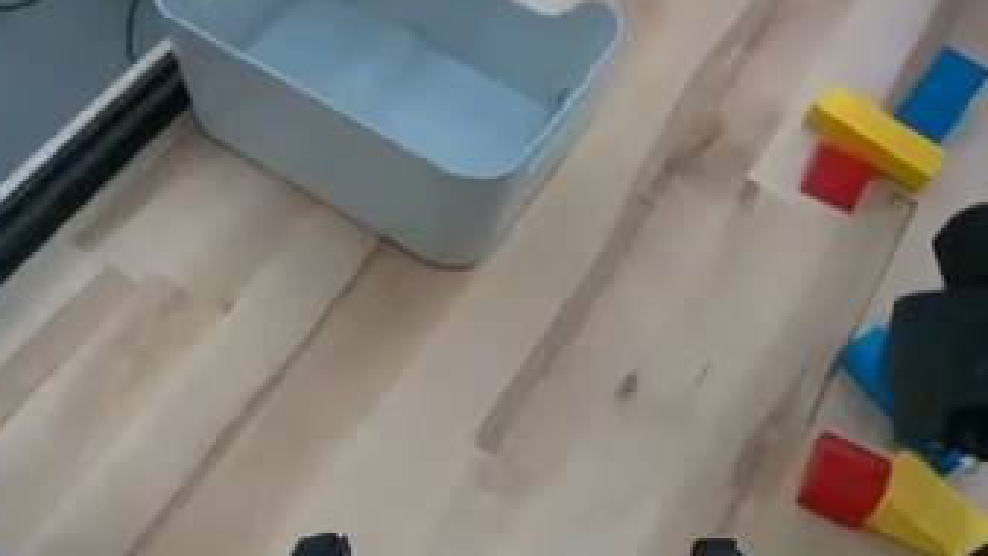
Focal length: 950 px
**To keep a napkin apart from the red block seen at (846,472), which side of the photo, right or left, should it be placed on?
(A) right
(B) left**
(B) left

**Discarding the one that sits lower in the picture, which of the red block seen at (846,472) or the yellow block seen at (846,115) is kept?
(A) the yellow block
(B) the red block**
(A) the yellow block

